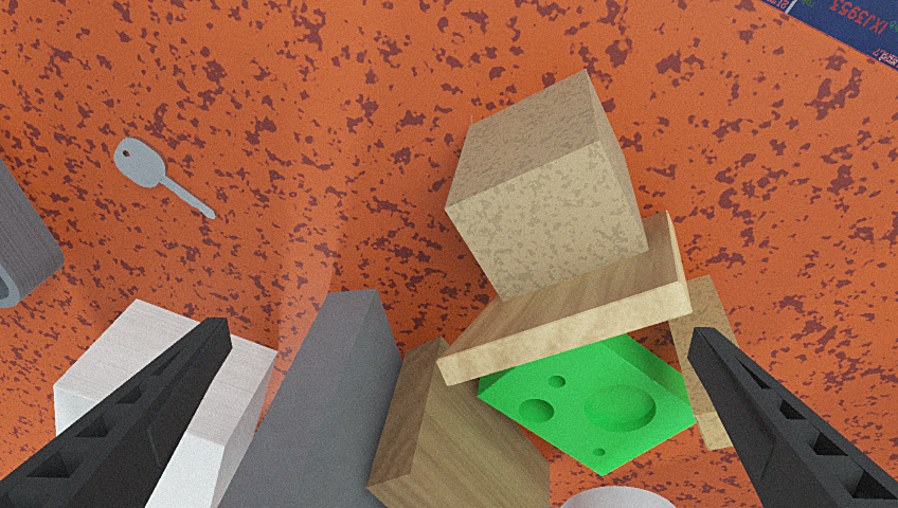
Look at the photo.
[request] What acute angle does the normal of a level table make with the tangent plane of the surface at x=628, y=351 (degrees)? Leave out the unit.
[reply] 0
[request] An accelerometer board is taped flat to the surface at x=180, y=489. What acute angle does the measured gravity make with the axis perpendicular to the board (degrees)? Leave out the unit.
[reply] 0
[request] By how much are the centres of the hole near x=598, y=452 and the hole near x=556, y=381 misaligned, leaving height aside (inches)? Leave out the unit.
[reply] 2.5
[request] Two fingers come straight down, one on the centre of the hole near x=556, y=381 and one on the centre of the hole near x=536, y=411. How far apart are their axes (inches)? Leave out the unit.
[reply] 1.1
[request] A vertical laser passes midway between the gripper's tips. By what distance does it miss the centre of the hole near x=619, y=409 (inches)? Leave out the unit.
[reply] 7.5
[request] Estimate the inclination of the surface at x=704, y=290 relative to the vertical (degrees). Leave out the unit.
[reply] 0
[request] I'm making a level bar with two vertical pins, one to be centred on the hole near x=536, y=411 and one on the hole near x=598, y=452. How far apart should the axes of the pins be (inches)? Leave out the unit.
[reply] 2.0
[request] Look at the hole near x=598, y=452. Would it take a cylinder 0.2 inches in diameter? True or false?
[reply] True
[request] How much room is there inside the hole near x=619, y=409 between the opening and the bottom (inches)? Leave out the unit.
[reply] 0.3
